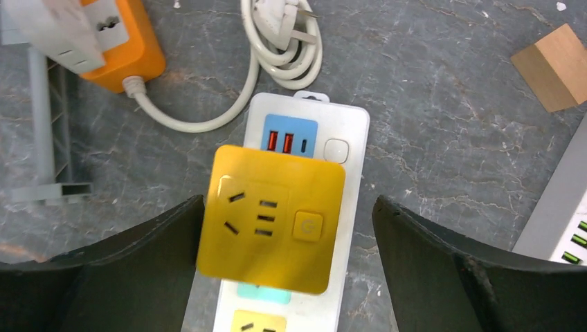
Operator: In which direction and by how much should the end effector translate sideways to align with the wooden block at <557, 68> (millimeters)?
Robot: 176 mm to the right
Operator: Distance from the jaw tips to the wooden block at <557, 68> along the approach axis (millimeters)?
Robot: ~92 mm
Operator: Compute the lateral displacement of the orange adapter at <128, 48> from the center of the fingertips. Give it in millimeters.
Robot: 106 mm to the left
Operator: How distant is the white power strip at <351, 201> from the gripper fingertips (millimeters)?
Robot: ~56 mm
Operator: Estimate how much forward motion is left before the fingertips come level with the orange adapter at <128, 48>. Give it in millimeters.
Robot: ~102 mm
